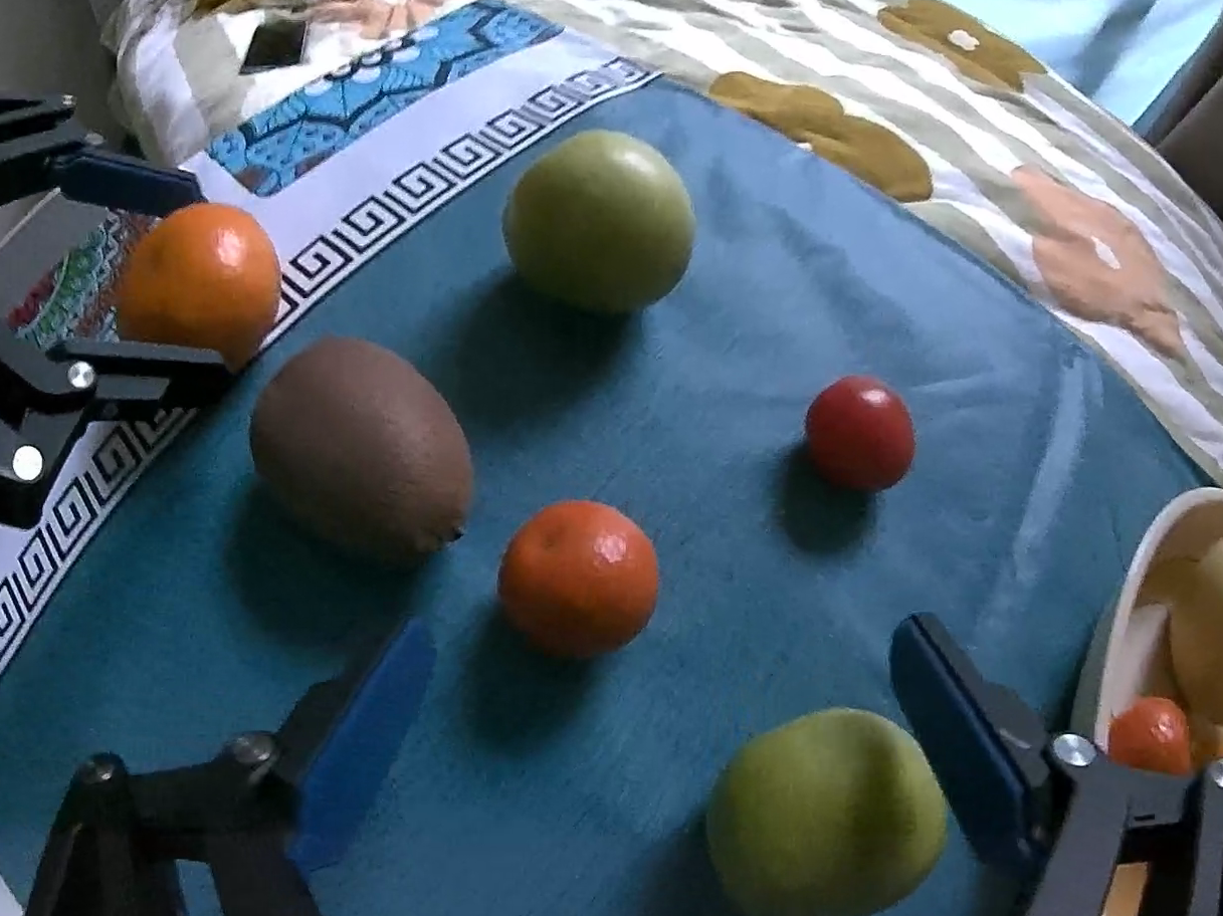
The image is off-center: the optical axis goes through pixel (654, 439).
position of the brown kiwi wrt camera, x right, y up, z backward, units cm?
[-6.7, 0.2, -12.6]

